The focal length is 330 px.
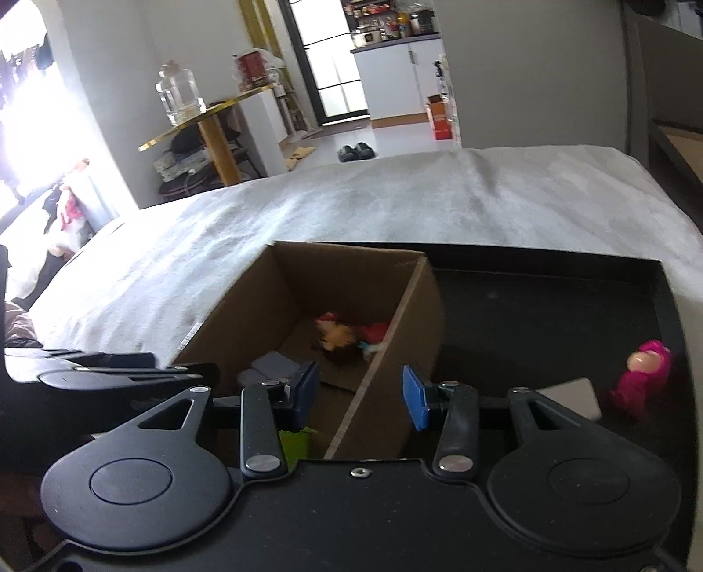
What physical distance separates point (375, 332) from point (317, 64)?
3.169m

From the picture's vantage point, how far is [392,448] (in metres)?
0.174

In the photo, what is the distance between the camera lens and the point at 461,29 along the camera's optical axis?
98.9cm

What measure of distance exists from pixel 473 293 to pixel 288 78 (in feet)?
10.447

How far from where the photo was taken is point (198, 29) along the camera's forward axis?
123.6 centimetres

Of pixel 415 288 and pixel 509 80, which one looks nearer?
pixel 415 288

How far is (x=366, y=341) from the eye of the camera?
0.842 feet

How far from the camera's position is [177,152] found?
1436 mm

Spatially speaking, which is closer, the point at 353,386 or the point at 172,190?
the point at 353,386

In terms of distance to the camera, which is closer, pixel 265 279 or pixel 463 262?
pixel 265 279

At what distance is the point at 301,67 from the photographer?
2561mm

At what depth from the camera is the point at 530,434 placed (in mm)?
62

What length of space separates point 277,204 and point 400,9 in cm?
256.1

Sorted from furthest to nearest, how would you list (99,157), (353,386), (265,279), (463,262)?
(99,157)
(463,262)
(265,279)
(353,386)

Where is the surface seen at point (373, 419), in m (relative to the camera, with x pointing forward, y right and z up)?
(0.155, 0.006, -0.066)

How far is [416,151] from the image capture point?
6.100ft

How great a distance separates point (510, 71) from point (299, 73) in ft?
7.477

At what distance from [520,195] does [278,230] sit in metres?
0.386

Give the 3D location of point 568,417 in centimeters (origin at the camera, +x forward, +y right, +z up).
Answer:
(6.7, 5.3, -3.3)

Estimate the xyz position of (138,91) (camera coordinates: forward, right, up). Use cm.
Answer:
(118.1, -116.5, 102.7)

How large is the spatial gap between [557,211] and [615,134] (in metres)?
1.293

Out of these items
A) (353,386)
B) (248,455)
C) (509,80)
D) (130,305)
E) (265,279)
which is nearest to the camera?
(248,455)

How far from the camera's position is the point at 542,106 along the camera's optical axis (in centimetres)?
110.9
